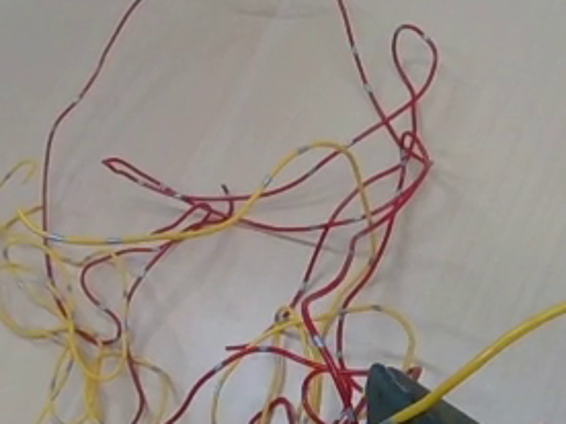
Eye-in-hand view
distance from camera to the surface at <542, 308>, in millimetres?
about 243 millimetres
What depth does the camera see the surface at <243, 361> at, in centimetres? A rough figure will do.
about 27 centimetres
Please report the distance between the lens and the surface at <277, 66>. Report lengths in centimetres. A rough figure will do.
about 33 centimetres
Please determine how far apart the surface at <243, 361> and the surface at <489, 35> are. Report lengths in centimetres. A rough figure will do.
about 14 centimetres
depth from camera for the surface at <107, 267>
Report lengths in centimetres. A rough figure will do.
about 31 centimetres
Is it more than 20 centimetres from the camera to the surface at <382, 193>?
yes
